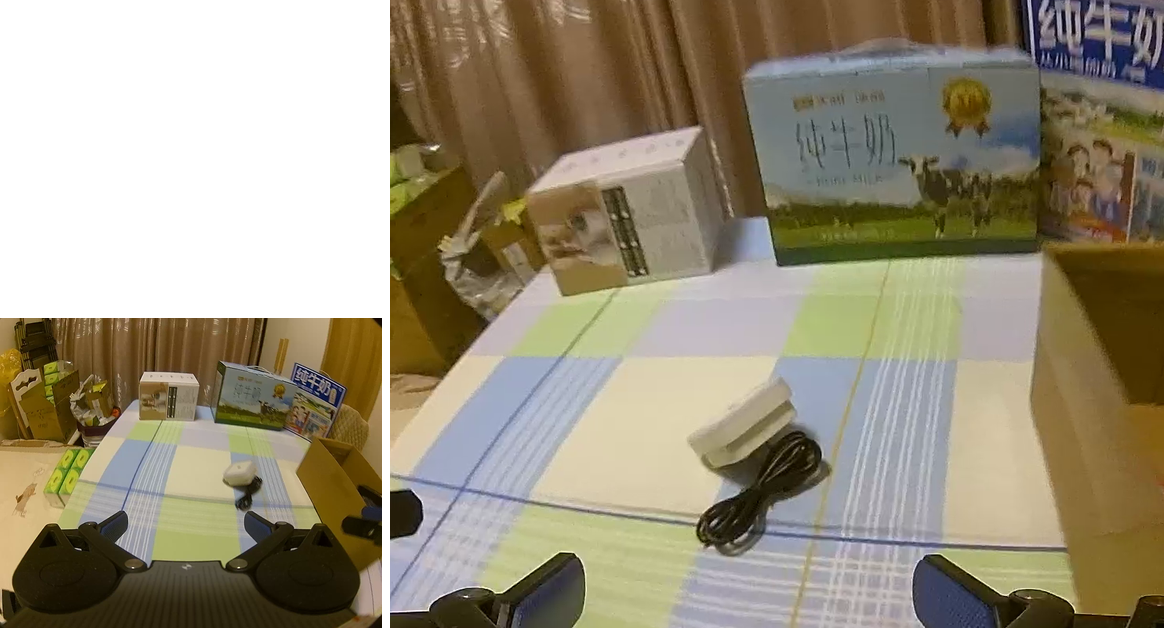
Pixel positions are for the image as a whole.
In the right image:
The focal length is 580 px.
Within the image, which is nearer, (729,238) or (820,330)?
(820,330)

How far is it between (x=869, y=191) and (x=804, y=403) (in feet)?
0.769

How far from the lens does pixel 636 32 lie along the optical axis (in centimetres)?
138.2

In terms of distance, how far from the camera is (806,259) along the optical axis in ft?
1.979

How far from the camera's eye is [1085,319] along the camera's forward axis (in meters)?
0.252

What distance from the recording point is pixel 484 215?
113.5 cm

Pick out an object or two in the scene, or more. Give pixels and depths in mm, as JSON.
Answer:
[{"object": "white square plastic charger", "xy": [742, 424], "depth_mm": 349}, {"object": "blue milk carton", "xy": [895, 155], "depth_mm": 532}]

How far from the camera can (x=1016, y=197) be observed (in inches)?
21.09

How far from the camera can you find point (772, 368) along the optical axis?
18.64 inches

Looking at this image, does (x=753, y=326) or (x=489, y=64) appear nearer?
(x=753, y=326)

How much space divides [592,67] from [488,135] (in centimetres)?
42.4

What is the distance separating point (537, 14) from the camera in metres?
1.403

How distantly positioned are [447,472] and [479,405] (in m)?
0.085

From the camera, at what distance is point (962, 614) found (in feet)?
0.316

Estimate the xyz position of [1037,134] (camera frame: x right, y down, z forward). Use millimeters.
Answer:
(241, -177, 497)

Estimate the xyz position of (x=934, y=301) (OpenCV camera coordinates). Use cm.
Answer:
(14.2, -1.4, 51.9)

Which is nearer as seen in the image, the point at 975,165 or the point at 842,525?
the point at 842,525

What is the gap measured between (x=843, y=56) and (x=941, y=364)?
0.320 metres
